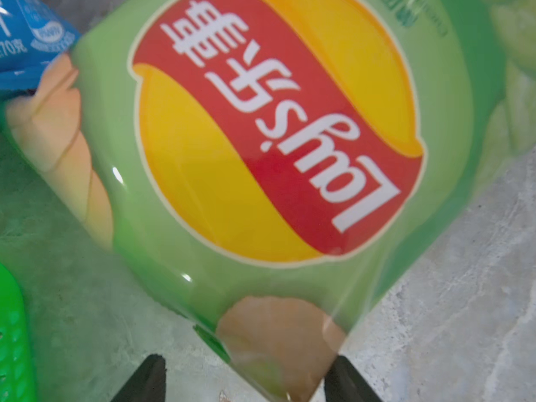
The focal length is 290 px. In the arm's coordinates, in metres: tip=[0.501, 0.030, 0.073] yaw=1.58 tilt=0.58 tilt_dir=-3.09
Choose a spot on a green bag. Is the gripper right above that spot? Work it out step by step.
Green bag: pixel (268, 130)
Spot straight below the gripper: (250, 319)
Offset right in the image: about 0.006 m
Offset up in the image: about 0.067 m
Image right, in the arm's axes = (cos(yaw), sin(yaw)) = (cos(1.58), sin(1.58)) = (-0.009, 1.000)
Image up, in the arm's axes = (-sin(yaw), cos(yaw)) = (-1.000, -0.009)
Move = offset right * image right + offset up * image up = 0.006 * (-0.009, 1.000) + 0.067 * (-1.000, -0.009) = (-0.067, 0.005) m
New position = tip + move = (0.501, 0.030) + (-0.067, 0.005) = (0.434, 0.035) m
Length of the move = sqrt((-0.067)^2 + 0.005^2) = 0.067 m
Lined up (within 0.02 m)? 0.067 >= 0.02, so no
